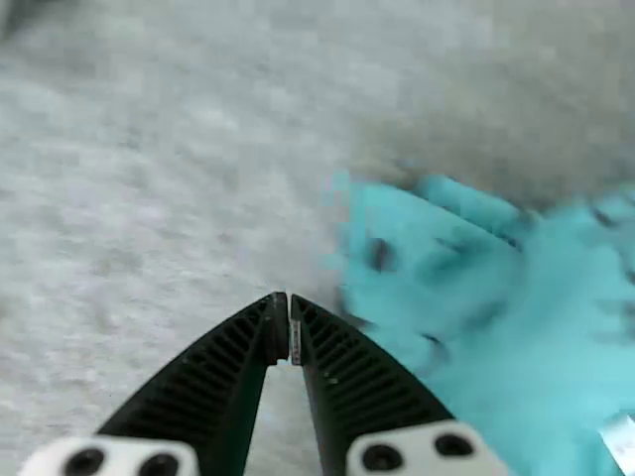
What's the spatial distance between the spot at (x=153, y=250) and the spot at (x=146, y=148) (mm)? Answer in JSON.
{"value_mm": 37}
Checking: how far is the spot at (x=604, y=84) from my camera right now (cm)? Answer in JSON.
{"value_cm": 13.5}
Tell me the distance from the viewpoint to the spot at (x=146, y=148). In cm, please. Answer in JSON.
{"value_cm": 15.0}
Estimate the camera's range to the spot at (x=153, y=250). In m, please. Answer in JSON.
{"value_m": 0.163}
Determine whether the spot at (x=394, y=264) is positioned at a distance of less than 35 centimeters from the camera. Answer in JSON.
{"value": true}
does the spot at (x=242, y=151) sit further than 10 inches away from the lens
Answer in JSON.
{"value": false}
